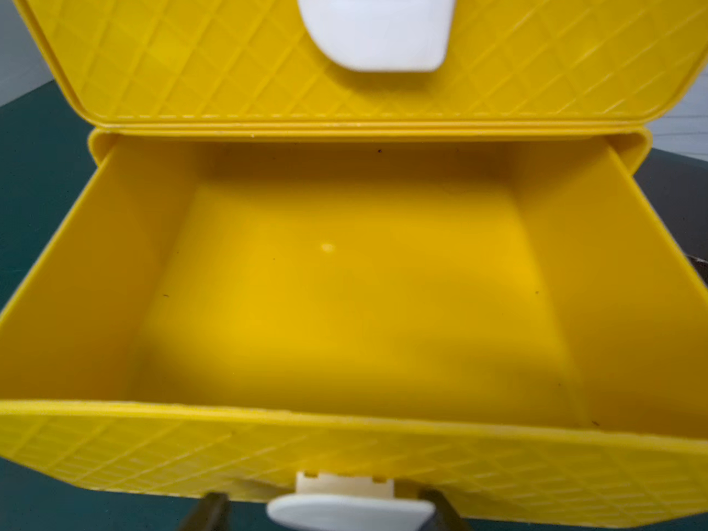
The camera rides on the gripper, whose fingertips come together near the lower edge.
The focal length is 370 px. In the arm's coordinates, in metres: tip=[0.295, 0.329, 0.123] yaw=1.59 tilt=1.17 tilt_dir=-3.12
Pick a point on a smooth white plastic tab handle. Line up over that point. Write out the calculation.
Smooth white plastic tab handle: at (347, 516)
Spot straight below the gripper: (326, 523)
Error right in the picture ≈ 0.005 m
Error up in the picture ≈ 0.000 m
Picture right, in the arm's axes = (cos(yaw), sin(yaw)) = (cos(1.59), sin(1.59)) = (-0.019, 1.000)
Picture up, in the arm's axes = (-sin(yaw), cos(yaw)) = (-1.000, -0.019)
Move = error right * picture right + error up * picture up = 0.005 * (-0.019, 1.000) + 0.000 * (-1.000, -0.019) = (0.000, 0.005) m
Target = tip + move = (0.295, 0.329) + (0.000, 0.005) = (0.295, 0.334) m
Length of the move = sqrt(0.000^2 + 0.005^2) = 0.005 m
Lined up to begin with (within 0.02 m)? 0.005 < 0.02, so yes
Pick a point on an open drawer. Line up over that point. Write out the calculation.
Open drawer: at (345, 305)
Spot straight below the gripper: (326, 523)
Error right in the picture ≈ 0.012 m
Error up in the picture ≈ 0.089 m
Picture right, in the arm's axes = (cos(yaw), sin(yaw)) = (cos(1.59), sin(1.59)) = (-0.019, 1.000)
Picture up, in the arm's axes = (-sin(yaw), cos(yaw)) = (-1.000, -0.019)
Move = error right * picture right + error up * picture up = 0.012 * (-0.019, 1.000) + 0.089 * (-1.000, -0.019) = (-0.089, 0.010) m
Target = tip + move = (0.295, 0.329) + (-0.089, 0.010) = (0.206, 0.339) m
Length of the move = sqrt((-0.089)^2 + 0.010^2) = 0.090 m
Lined up to begin with (within 0.02 m)? 0.090 >= 0.02, so no
